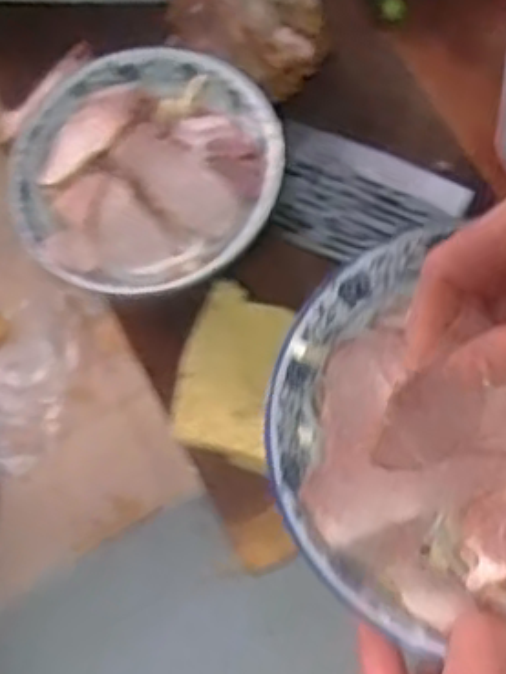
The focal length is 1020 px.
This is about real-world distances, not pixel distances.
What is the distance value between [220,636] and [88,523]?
0.81 m

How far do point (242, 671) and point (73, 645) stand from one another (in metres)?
0.24

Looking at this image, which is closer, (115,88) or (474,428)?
(474,428)

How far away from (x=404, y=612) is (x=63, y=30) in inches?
23.35

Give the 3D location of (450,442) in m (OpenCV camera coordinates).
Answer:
(0.078, 0.042, 0.403)

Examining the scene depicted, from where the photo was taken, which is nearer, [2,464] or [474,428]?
[474,428]

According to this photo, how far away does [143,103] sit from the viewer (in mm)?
705

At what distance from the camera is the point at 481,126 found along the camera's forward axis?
0.76 metres

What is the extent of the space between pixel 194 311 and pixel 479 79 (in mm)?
286

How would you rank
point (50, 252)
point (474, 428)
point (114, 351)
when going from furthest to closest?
1. point (114, 351)
2. point (50, 252)
3. point (474, 428)

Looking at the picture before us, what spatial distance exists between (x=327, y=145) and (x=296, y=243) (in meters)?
0.08

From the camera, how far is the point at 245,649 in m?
1.49

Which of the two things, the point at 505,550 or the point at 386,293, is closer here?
the point at 505,550

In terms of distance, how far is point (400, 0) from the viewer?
78.0 cm

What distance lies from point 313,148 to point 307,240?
0.07 m

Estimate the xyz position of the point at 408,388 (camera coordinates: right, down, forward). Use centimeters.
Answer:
(6.1, 2.0, 39.7)

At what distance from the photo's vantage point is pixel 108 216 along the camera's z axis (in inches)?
27.08

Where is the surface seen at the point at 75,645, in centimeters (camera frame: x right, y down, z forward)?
(-24.8, 43.2, 146.0)

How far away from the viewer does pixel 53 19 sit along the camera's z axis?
2.763ft

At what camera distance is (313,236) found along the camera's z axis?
2.452 feet

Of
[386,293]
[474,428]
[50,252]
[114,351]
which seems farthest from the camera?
[114,351]

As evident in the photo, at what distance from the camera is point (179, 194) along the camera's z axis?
682 millimetres

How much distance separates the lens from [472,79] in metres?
0.76
